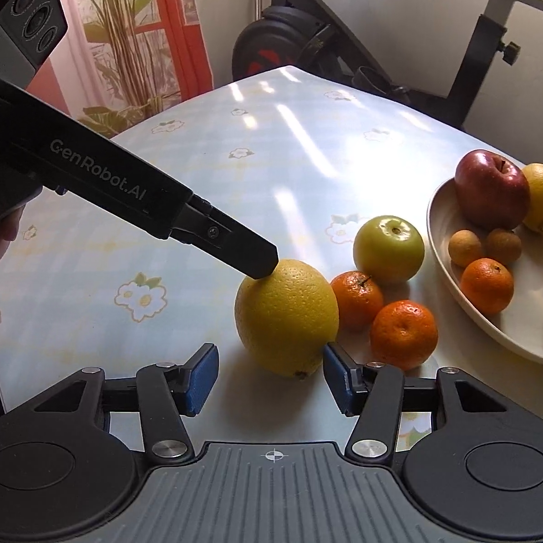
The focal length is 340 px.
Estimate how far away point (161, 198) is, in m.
0.104
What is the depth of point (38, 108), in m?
0.072
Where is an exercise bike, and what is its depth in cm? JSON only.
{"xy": [299, 32], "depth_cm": 78.9}
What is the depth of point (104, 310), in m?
0.233
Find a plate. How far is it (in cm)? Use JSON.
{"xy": [527, 326], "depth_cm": 18.5}
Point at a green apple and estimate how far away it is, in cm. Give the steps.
Location: (388, 246)
Endpoints: (388, 215), (388, 283)
Span in the image = 283 - 215 = 68 px
Physical span ≈ 4.3 cm
Depth = focal length · physical span / span in the image = 340 · 4.3 / 68 = 21.5 cm
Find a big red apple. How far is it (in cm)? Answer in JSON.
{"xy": [491, 188], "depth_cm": 20.8}
